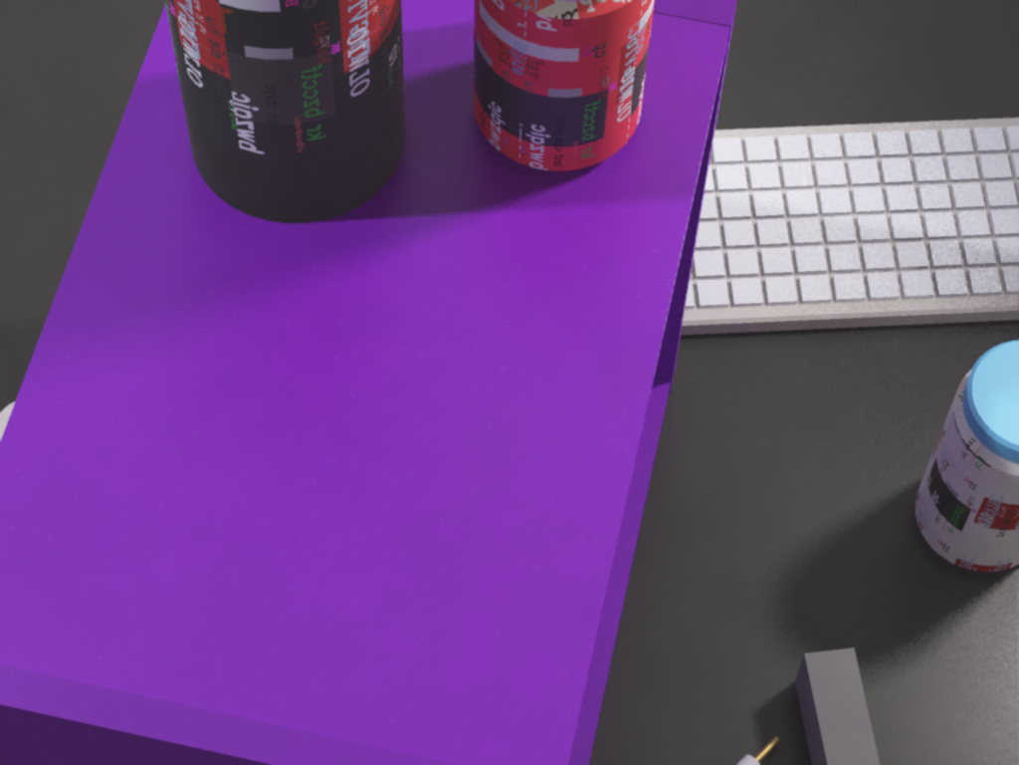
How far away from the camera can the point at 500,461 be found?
861 millimetres

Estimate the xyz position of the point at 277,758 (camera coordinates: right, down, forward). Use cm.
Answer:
(-8.2, 13.2, 80.1)

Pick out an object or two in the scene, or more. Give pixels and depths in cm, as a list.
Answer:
- keyboard (858, 227): 128.3 cm

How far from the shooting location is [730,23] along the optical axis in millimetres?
966

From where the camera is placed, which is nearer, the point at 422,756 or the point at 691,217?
the point at 422,756

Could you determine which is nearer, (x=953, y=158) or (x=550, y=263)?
(x=550, y=263)

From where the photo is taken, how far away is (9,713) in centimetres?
81.5

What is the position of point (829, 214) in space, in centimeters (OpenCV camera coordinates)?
(18.0, -9.5, 128.6)

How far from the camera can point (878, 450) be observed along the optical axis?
1229 millimetres

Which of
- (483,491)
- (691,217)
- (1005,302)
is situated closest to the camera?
(483,491)

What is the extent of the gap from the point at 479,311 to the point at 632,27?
0.126 m

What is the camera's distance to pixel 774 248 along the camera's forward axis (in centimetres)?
127.1

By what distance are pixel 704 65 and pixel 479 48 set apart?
0.115 m

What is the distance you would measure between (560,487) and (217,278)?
6.38 inches

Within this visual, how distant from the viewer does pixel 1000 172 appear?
4.265ft

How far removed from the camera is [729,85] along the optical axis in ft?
4.421

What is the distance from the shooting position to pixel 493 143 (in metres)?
0.924

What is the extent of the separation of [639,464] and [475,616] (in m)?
0.387
